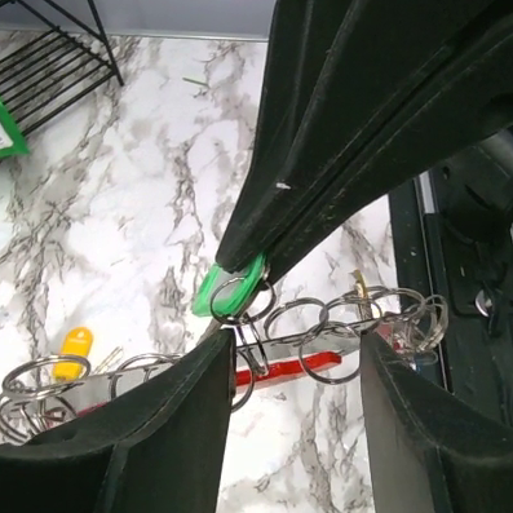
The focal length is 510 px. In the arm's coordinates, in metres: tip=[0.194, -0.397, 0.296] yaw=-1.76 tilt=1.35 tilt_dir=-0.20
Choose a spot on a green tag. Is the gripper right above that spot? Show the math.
Green tag: pixel (229, 301)
Where the gripper would land: (285, 466)
Offset right in the picture ≈ -0.018 m
Offset up in the picture ≈ 0.004 m
Picture right, in the arm's axes = (cos(yaw), sin(yaw)) = (cos(-1.76), sin(-1.76)) = (-0.188, -0.982)
Picture up, in the arm's axes = (-sin(yaw), cos(yaw)) = (0.982, -0.188)
Move = offset right * picture right + offset up * picture up = -0.018 * (-0.188, -0.982) + 0.004 * (0.982, -0.188) = (0.007, 0.017) m
New position = tip + move = (0.194, -0.397) + (0.007, 0.017) = (0.201, -0.380) m
Distance to move = sqrt(0.007^2 + 0.017^2) = 0.018 m
Lined up (within 0.02 m)? 0.018 < 0.02, so yes
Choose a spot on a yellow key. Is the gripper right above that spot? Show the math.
Yellow key: pixel (76, 344)
Where the gripper would land: (285, 466)
Offset right in the picture ≈ -0.176 m
Offset up in the picture ≈ 0.091 m
Picture right, in the arm's axes = (cos(yaw), sin(yaw)) = (cos(-1.76), sin(-1.76)) = (-0.188, -0.982)
Picture up, in the arm's axes = (-sin(yaw), cos(yaw)) = (0.982, -0.188)
Move = offset right * picture right + offset up * picture up = -0.176 * (-0.188, -0.982) + 0.091 * (0.982, -0.188) = (0.122, 0.156) m
New position = tip + move = (0.194, -0.397) + (0.122, 0.156) = (0.316, -0.241) m
Distance to move = sqrt(0.122^2 + 0.156^2) = 0.198 m
Lined up (within 0.02 m)? 0.198 >= 0.02, so no
